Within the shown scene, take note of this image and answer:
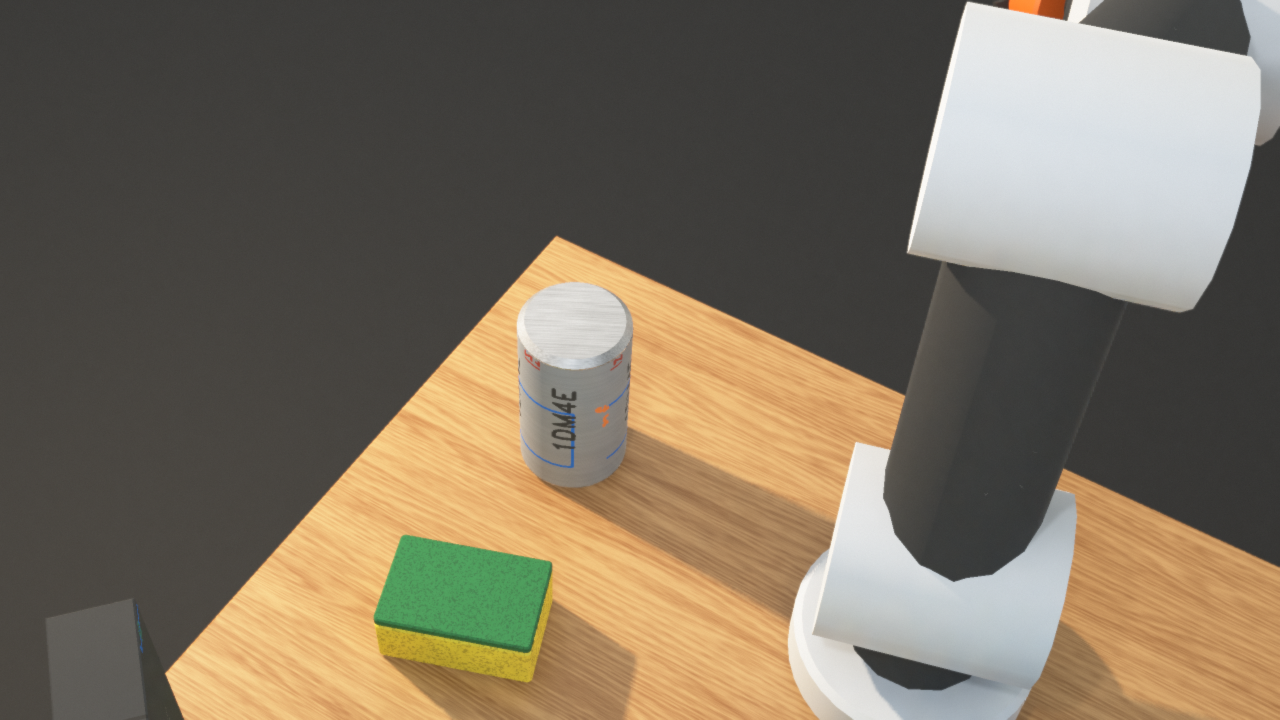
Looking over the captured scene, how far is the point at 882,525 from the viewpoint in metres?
0.74

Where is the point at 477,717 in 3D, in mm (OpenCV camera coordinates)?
(-89, 196, 825)

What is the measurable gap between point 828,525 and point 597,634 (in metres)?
0.16

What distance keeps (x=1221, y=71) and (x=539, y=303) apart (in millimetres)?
407

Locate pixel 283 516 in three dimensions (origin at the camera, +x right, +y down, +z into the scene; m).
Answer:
(-0.432, 0.190, 1.822)

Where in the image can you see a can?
(574,383)

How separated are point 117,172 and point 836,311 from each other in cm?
105.9

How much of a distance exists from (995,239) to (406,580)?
400 millimetres

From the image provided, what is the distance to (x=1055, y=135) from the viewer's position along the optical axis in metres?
0.56

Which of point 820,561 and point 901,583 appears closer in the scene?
point 901,583

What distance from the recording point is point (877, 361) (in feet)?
6.63

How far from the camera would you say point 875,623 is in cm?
75.0

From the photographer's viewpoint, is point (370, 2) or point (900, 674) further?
point (370, 2)

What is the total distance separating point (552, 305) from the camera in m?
0.86

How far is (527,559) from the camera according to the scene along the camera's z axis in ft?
2.77

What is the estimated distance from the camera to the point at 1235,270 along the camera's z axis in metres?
2.16

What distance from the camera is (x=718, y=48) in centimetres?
243.5

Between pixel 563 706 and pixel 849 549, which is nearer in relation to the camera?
pixel 849 549
